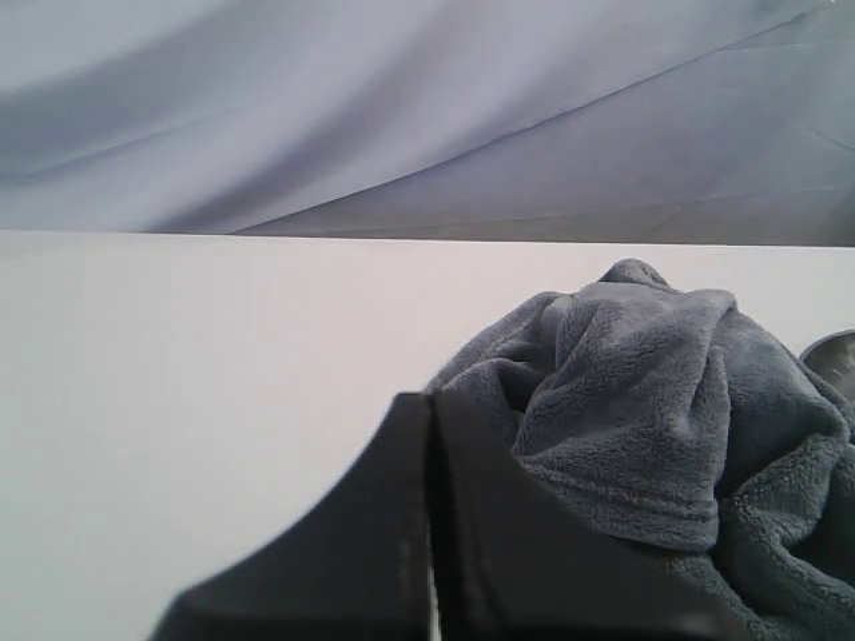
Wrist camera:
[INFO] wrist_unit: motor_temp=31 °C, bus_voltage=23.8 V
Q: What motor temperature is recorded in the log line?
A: The recorded motor temperature is 31 °C.
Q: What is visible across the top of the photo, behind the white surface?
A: It is a pale, draped sheet of fabric with soft folds.
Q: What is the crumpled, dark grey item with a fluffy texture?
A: It appears to be a towel.
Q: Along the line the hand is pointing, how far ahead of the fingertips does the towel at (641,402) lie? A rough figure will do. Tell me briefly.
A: Roughly 16 cm ahead of the tips.
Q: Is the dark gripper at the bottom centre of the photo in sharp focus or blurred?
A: It is blurred.
